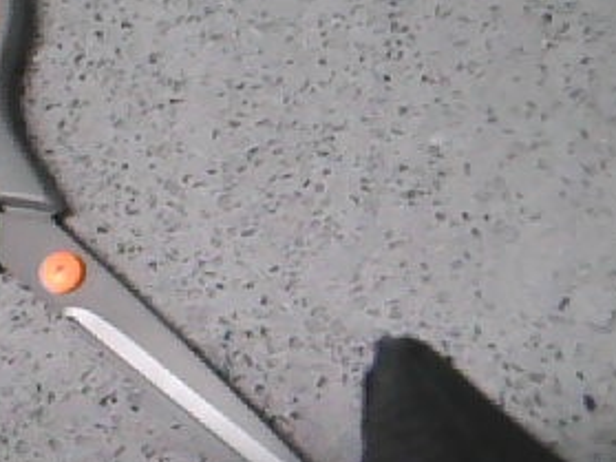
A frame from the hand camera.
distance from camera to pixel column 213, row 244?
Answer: 24.9 centimetres.
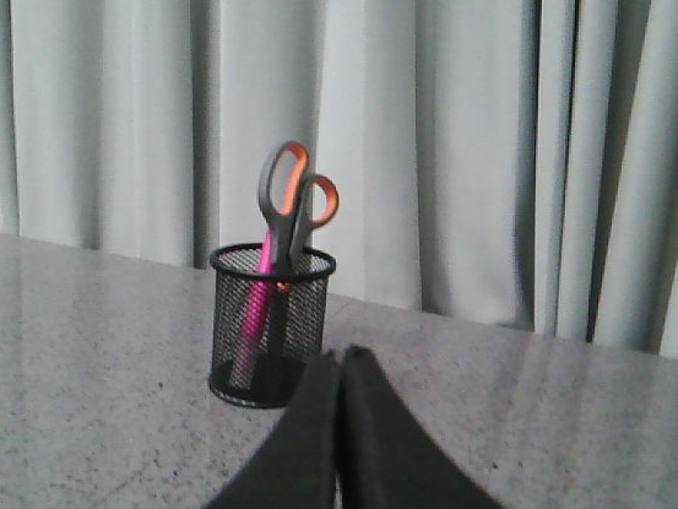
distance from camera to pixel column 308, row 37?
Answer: 64.9 centimetres.
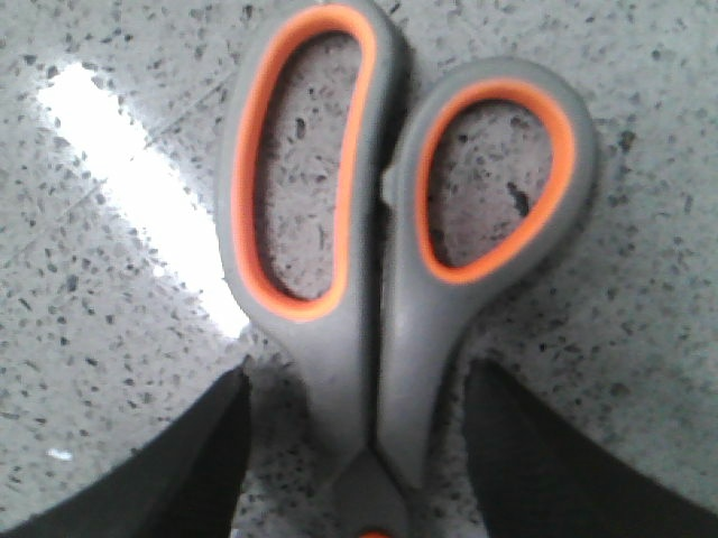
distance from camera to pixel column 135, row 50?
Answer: 12.4 centimetres.
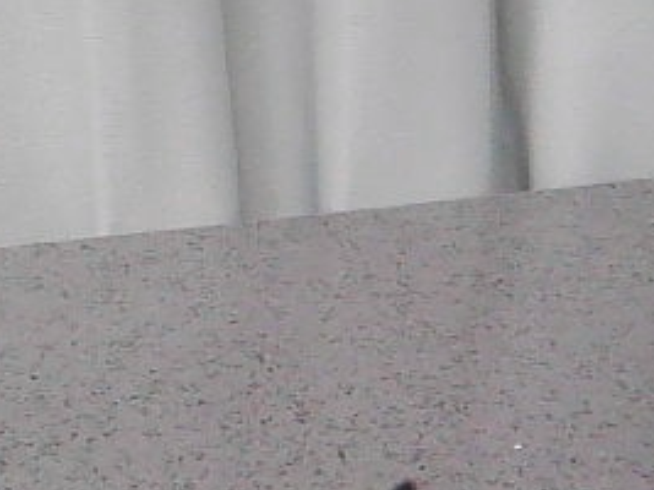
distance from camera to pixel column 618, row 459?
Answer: 43.0 centimetres.
